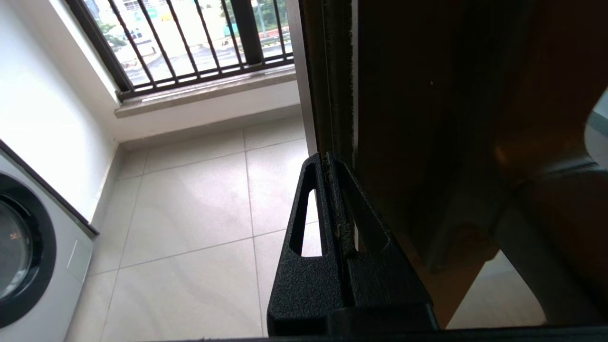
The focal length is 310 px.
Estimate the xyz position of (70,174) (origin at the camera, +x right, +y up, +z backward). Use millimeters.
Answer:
(-1058, -20, -1437)

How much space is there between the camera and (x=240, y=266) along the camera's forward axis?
1.272 meters

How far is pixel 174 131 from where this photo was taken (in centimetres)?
189.5

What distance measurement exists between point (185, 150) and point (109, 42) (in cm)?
68.6

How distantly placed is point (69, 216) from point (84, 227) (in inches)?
4.48

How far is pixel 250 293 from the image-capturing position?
1191mm

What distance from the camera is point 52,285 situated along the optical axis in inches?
44.60

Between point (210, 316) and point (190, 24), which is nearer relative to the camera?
point (210, 316)

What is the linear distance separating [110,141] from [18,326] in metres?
1.103

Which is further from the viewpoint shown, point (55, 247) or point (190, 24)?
point (190, 24)

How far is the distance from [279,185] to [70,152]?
1.008m

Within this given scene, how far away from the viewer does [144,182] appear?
1711 millimetres

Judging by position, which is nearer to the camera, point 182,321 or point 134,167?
point 182,321

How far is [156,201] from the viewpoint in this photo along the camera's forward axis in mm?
1605

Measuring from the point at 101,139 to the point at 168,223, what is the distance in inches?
27.74

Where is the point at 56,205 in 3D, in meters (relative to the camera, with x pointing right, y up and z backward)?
(-0.984, -0.144, -1.262)

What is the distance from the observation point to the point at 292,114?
187.1cm

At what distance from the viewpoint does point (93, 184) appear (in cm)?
158.6

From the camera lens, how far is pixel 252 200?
1.495 m

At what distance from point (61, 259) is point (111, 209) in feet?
1.432

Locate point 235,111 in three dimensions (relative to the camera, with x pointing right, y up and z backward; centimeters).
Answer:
(-37.7, 35.7, -186.0)
